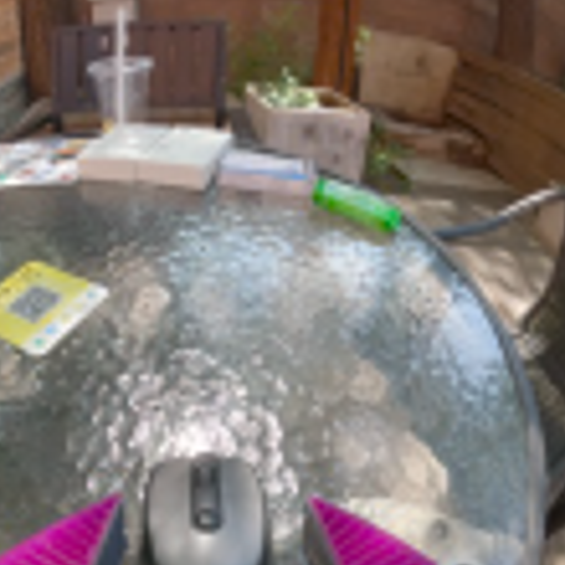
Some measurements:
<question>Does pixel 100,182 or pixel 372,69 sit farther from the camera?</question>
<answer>pixel 372,69</answer>
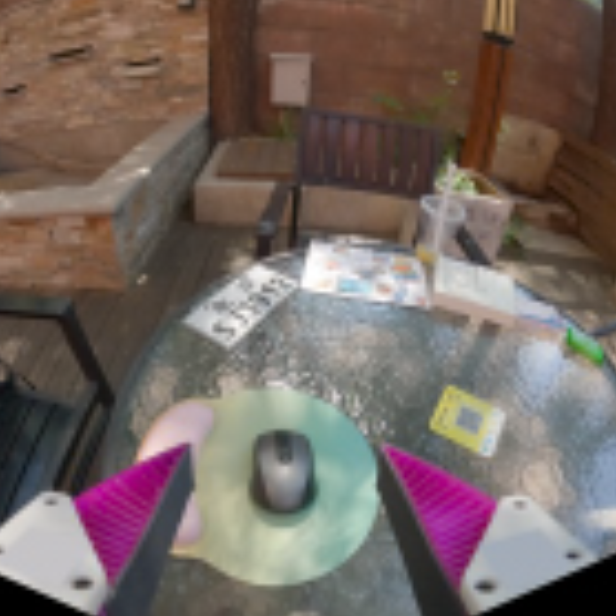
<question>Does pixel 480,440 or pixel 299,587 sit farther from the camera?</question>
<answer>pixel 480,440</answer>
